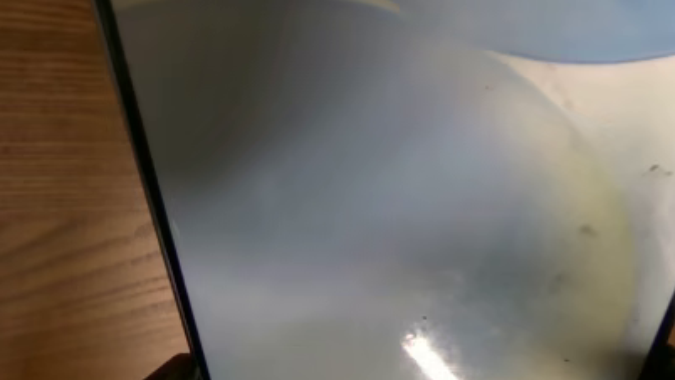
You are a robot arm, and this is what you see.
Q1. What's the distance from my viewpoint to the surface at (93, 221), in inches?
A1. 11.3 inches

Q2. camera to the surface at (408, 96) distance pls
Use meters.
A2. 0.060 meters

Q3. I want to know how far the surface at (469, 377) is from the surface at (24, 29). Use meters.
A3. 0.238 meters

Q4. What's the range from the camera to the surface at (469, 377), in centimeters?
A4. 8.4 centimeters

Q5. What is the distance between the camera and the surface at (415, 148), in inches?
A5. 2.5 inches

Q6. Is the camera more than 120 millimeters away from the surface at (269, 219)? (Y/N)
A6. N

